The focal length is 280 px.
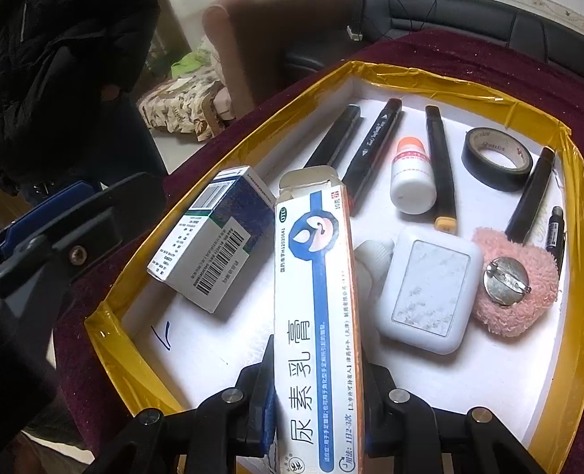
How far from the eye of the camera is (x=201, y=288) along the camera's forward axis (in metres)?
0.133

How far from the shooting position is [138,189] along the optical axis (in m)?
0.076

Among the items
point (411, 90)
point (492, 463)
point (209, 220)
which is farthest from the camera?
point (411, 90)

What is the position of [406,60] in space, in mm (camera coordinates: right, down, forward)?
(159, -266, 321)

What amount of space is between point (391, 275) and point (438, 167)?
0.331 ft

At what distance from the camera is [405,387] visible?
10.4 cm

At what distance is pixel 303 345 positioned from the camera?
0.268ft

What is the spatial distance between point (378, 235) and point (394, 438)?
11.6 cm

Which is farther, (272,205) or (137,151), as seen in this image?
(137,151)

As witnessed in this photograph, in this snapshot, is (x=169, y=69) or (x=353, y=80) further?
(x=169, y=69)

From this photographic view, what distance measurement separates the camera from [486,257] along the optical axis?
10.6cm

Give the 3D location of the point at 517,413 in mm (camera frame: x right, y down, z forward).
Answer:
(106, 80, 77)

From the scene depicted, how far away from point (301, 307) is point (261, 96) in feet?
4.493

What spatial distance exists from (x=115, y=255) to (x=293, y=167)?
16.9 cm

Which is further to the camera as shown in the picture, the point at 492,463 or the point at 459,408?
the point at 459,408

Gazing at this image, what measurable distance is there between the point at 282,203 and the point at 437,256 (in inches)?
2.58

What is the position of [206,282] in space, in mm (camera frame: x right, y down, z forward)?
(-44, 22, 135)

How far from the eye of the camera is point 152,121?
202.9cm

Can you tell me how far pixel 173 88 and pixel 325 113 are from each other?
2078 mm

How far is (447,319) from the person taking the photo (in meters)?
0.092

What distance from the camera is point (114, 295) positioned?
132mm

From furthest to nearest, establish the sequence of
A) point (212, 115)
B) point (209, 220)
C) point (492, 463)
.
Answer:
point (212, 115) > point (209, 220) > point (492, 463)

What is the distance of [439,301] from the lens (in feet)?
0.311
